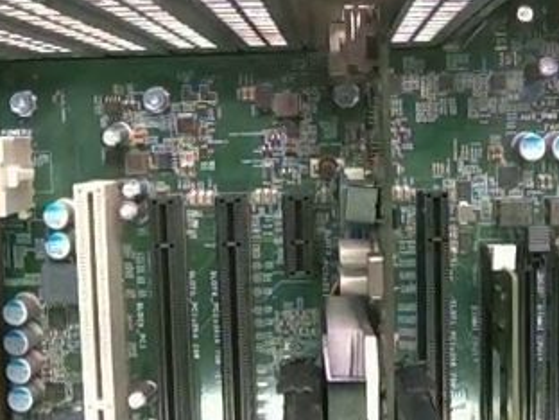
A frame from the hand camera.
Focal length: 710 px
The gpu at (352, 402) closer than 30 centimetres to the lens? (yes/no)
Yes.
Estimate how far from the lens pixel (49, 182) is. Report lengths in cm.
22.5 centimetres.
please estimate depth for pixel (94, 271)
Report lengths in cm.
21.6 centimetres.
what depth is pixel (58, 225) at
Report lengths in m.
0.220 metres.
